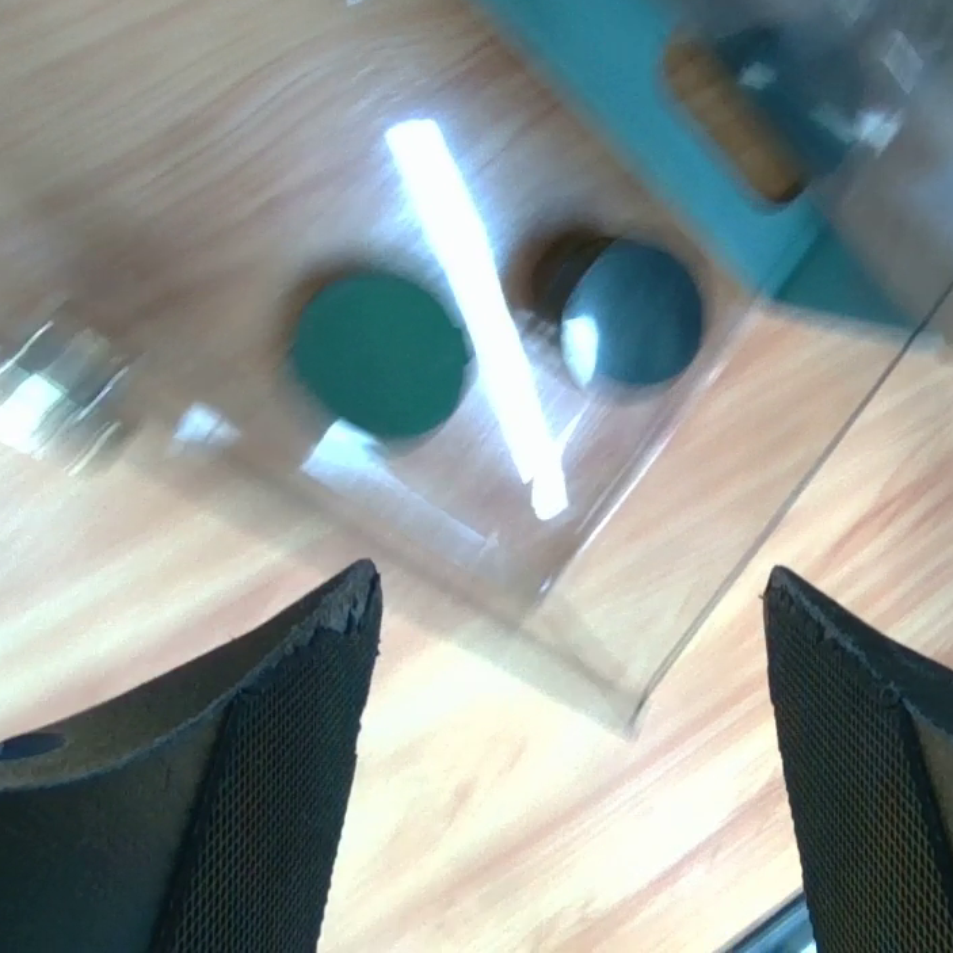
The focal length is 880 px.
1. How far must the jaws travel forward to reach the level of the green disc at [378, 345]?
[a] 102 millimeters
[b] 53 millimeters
a
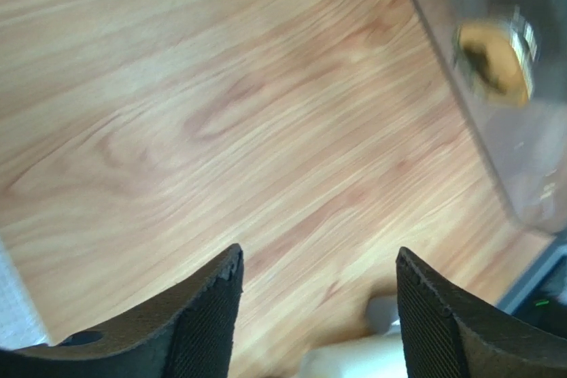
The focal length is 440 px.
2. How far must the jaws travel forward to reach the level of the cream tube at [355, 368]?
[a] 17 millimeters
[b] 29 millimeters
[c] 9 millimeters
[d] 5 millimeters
b
